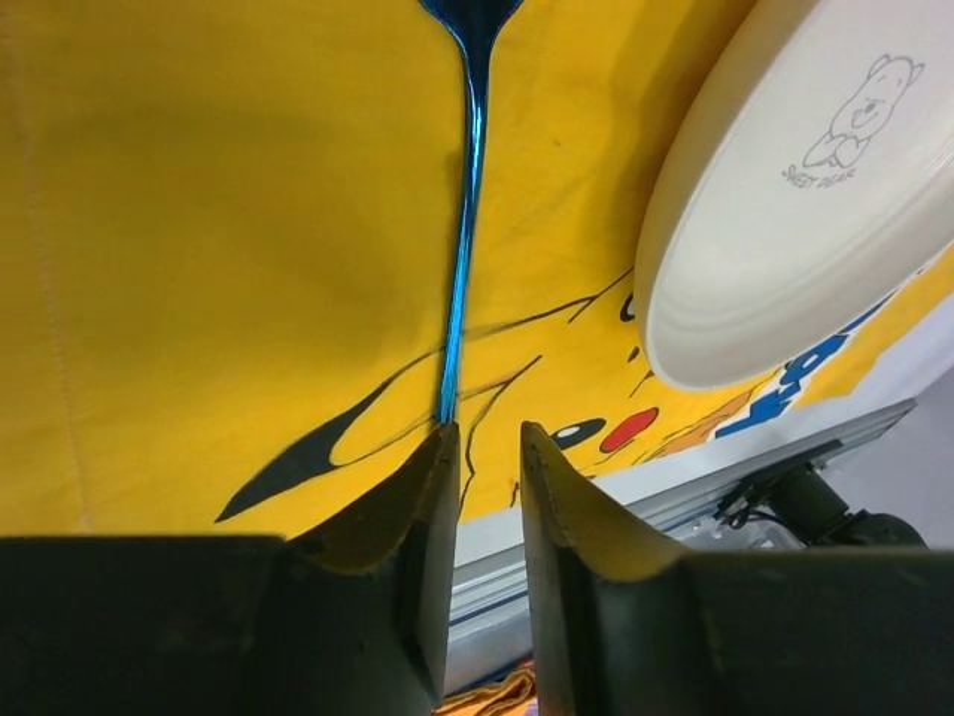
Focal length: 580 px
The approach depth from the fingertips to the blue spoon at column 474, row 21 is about 2.9cm.
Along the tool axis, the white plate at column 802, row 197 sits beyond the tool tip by 9.2cm.
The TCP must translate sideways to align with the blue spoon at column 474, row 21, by 0.3cm left.
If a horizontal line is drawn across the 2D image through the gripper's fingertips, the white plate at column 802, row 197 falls above it.
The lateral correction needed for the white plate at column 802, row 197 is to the right.
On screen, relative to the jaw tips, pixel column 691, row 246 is higher.
